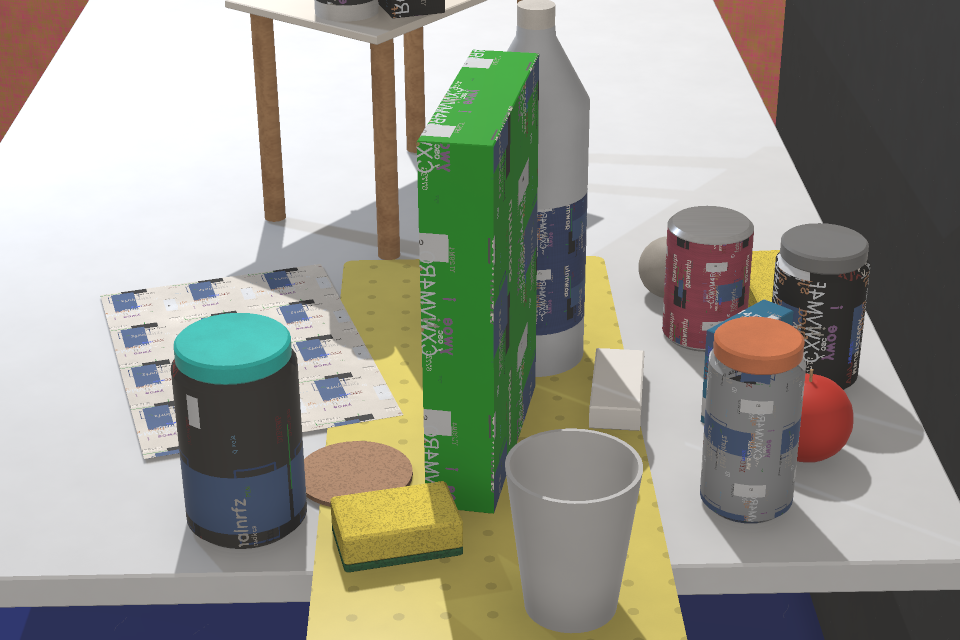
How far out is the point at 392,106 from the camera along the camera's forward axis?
1544mm

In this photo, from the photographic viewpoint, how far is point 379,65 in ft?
4.99

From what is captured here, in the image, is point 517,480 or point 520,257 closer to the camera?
point 517,480

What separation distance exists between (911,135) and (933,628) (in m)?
0.59

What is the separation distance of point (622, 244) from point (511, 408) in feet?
1.38

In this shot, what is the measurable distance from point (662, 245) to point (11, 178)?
738 millimetres

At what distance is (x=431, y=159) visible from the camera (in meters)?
1.11

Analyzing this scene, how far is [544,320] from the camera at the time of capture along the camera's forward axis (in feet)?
4.55

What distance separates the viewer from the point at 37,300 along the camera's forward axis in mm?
1548

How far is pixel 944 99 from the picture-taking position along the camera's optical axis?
1.90 m

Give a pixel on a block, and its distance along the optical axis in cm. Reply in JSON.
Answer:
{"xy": [617, 389], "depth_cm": 135.0}

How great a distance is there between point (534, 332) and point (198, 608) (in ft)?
4.71

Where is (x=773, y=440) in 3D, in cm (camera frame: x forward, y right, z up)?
(118.5, 20.9, -8.6)

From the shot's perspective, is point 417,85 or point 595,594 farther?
point 417,85

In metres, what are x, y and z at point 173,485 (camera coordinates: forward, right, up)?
(1.273, -0.234, -0.126)

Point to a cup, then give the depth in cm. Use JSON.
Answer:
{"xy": [572, 534], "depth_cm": 105.8}

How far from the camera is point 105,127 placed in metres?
1.94

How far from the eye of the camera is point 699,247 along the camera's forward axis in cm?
140.5
